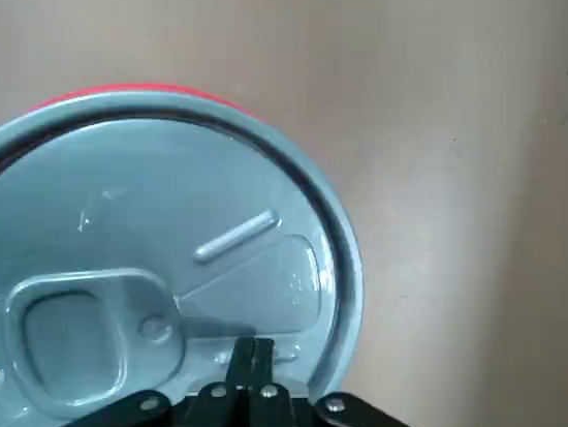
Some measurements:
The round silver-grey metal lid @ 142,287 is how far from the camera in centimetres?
15.2
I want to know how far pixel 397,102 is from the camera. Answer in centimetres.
38.5
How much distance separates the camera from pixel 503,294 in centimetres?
46.2
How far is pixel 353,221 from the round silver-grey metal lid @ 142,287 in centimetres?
26.9
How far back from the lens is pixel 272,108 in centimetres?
35.1
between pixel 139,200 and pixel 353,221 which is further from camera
pixel 353,221
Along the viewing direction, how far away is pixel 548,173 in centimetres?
45.1
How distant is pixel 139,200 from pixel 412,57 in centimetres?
32.3
